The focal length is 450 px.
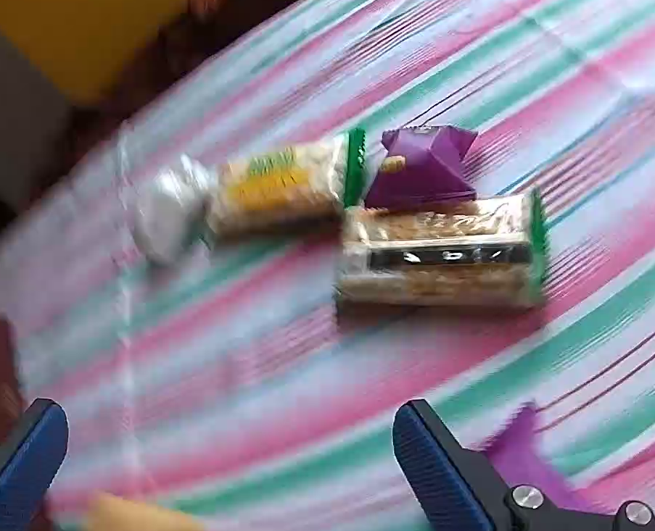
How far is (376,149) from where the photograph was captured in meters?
0.263

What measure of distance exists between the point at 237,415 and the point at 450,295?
0.406 feet

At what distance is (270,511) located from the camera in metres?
0.188

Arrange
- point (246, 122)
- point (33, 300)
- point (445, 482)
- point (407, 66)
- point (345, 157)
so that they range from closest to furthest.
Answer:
point (445, 482)
point (345, 157)
point (407, 66)
point (246, 122)
point (33, 300)

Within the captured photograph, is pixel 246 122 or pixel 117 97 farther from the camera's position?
pixel 117 97

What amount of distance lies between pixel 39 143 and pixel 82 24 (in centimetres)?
32.2

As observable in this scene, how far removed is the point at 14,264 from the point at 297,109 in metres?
0.392

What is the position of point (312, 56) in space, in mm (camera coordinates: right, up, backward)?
(-5, 167, -331)

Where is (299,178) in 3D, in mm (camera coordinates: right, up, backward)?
(-15, 50, -254)

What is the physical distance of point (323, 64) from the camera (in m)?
0.320

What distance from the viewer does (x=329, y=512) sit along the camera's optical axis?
177mm

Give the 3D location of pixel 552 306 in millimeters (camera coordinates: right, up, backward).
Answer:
(100, -17, -178)

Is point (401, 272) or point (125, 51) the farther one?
point (125, 51)

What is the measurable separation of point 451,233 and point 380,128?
102mm

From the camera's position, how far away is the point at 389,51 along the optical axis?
29.4cm

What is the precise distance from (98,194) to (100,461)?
0.873ft

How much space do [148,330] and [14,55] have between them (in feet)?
2.801

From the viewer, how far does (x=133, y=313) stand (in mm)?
293

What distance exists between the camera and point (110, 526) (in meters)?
0.171

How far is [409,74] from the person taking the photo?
0.905 feet

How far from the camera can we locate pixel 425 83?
0.267 m

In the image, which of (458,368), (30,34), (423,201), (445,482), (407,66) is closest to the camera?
(445,482)

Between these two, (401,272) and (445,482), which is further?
(401,272)
